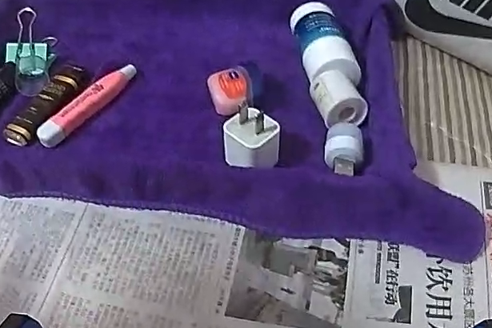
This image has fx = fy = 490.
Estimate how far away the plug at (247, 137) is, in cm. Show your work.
Physical size ≈ 3.2 cm
Endpoints: (224, 137), (280, 137)
Size in the image = 280 - 224 = 56 px
Depth = focal length × physical size / size in the image = 490 × 3.2 / 56 = 28.0 cm
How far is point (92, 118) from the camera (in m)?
0.329
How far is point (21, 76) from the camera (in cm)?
34.7
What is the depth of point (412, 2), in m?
0.362
